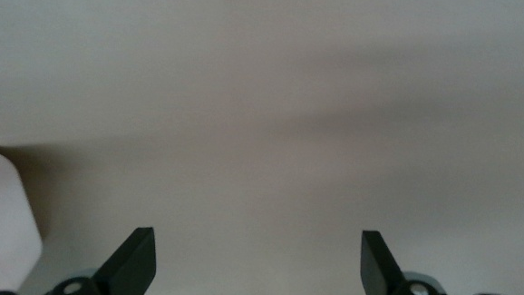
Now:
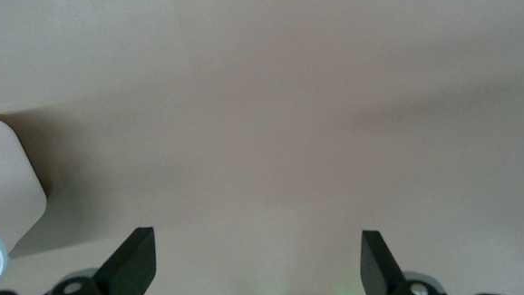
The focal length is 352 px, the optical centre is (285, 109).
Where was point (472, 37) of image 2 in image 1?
[509, 111]
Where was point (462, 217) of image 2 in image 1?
[473, 275]
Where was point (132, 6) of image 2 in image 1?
[181, 44]
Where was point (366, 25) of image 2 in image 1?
[417, 90]
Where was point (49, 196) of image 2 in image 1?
[46, 238]
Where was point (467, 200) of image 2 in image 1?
[479, 259]
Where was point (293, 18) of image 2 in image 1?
[348, 75]
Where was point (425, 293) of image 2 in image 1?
on the gripper
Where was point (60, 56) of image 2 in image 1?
[86, 88]
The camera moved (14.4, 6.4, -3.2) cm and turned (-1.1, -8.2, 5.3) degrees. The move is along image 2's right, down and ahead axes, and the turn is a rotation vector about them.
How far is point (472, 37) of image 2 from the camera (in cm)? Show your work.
In image 1: (509, 111)
Lens distortion: small
With the camera's turn undone = (509, 111) rotated by (1.1, 8.2, -5.3) degrees = (586, 79)
Parallax in x = 586 - 472 = 114 px
Pixels from centre = 586 - 285 = 301 px
Depth = (focal length · move right - pixels from centre · move ahead) / parallax = (352 · 14.4 - 301 · (-3.2)) / 114 = (5068.8 - (-963.2)) / 114 = 6032 / 114 = 52.9 cm
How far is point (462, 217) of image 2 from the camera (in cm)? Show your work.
In image 1: (473, 275)
Lens distortion: small
With the camera's turn undone = (473, 275) rotated by (1.1, 8.2, -5.3) degrees = (558, 260)
Parallax in x = 558 - 462 = 96 px
Pixels from centre = 558 - 285 = 273 px
Depth = (focal length · move right - pixels from centre · move ahead) / parallax = (352 · 14.4 - 273 · (-3.2)) / 96 = (5068.8 - (-873.6)) / 96 = 5942.4 / 96 = 61.9 cm
